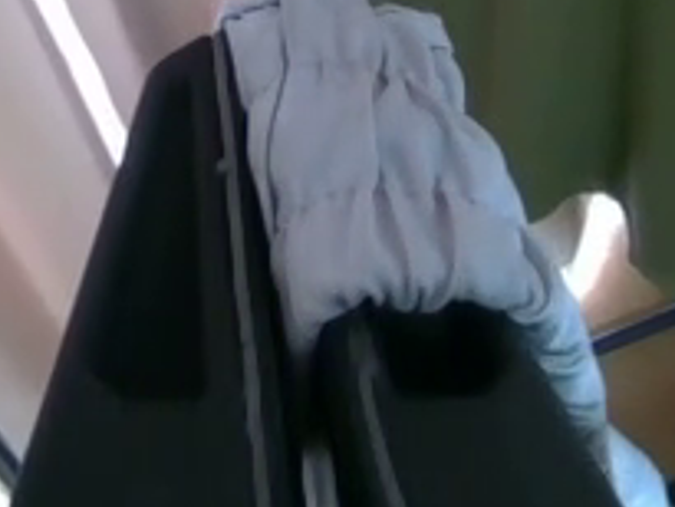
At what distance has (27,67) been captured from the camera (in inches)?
28.87

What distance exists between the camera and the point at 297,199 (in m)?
0.089

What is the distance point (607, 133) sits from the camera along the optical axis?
741mm

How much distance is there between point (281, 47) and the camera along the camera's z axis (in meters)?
0.099

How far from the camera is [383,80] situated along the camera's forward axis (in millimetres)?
96

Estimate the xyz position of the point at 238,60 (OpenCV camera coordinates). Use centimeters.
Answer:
(-0.9, -1.8, 9.9)

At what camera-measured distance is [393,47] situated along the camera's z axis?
0.327ft

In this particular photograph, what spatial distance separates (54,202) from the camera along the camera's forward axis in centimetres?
88.7

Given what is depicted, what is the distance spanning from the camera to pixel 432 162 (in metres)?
0.091

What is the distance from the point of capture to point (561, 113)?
725 millimetres

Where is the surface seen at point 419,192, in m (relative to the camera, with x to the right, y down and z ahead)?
(0.006, -0.005, 0.090)
